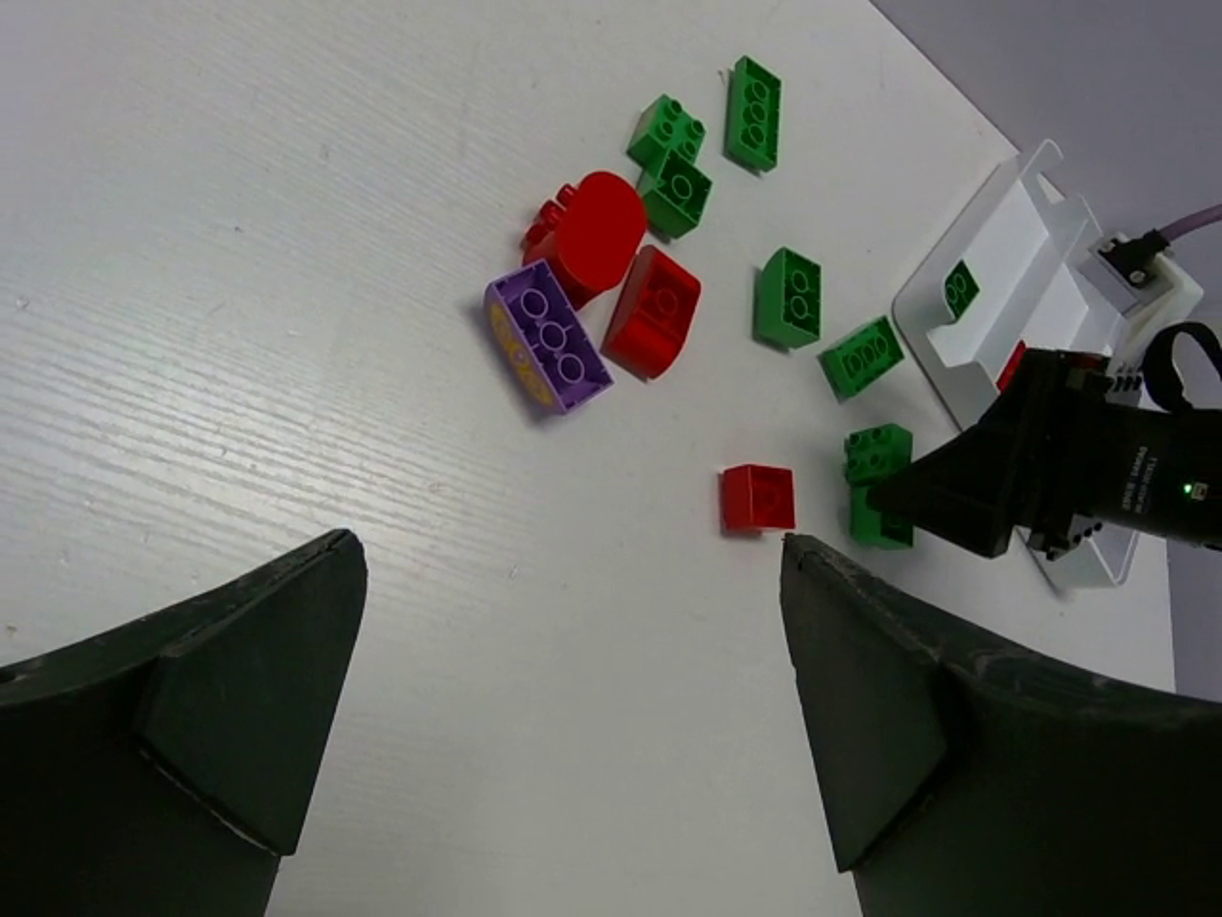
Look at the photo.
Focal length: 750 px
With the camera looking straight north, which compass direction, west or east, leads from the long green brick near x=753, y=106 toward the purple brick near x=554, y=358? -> West
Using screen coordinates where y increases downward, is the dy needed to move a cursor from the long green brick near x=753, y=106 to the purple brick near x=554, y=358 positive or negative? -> Positive
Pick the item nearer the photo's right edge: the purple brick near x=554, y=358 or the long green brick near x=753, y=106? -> The long green brick
